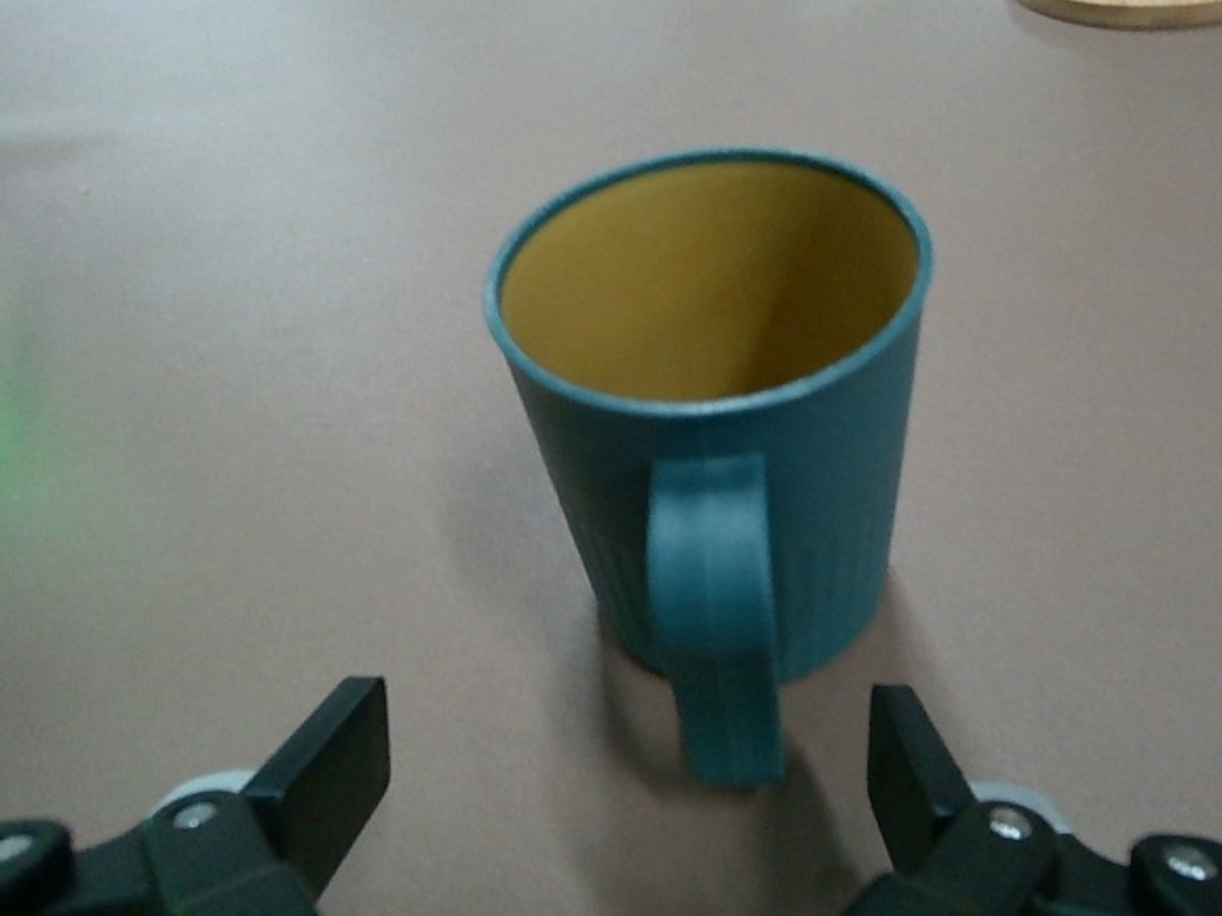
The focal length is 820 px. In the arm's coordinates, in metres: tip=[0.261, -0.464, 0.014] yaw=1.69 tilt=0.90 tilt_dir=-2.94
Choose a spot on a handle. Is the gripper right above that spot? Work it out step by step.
Handle: at (710, 587)
Going straight down, the gripper lands at: (648, 776)
Offset right in the picture: about 0.021 m
Offset up in the picture: about -0.009 m, after correcting for the viewing angle (in raw pixels, the point is above the landing spot)
Picture right, in the arm's axes = (cos(yaw), sin(yaw)) = (cos(1.69), sin(1.69)) = (-0.119, 0.993)
Picture up, in the arm's axes = (-sin(yaw), cos(yaw)) = (-0.993, -0.119)
Move = offset right * picture right + offset up * picture up = 0.021 * (-0.119, 0.993) + (-0.009) * (-0.993, -0.119) = (0.006, 0.022) m
Target = tip + move = (0.261, -0.464) + (0.006, 0.022) = (0.267, -0.442) m
Distance to move = sqrt(0.006^2 + 0.022^2) = 0.023 m
Lined up (within 0.02 m)? 0.023 >= 0.02, so no
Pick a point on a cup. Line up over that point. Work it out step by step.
Cup: at (705, 313)
Going straight down, the gripper lands at: (648, 776)
Offset right in the picture: about 0.020 m
Offset up in the picture: about 0.094 m
Picture right, in the arm's axes = (cos(yaw), sin(yaw)) = (cos(1.69), sin(1.69)) = (-0.119, 0.993)
Picture up, in the arm's axes = (-sin(yaw), cos(yaw)) = (-0.993, -0.119)
Move = offset right * picture right + offset up * picture up = 0.020 * (-0.119, 0.993) + 0.094 * (-0.993, -0.119) = (-0.096, 0.009) m
Target = tip + move = (0.261, -0.464) + (-0.096, 0.009) = (0.165, -0.455) m
Distance to move = sqrt((-0.096)^2 + 0.009^2) = 0.096 m
Lined up before the move (within 0.02 m)? 0.096 >= 0.02, so no
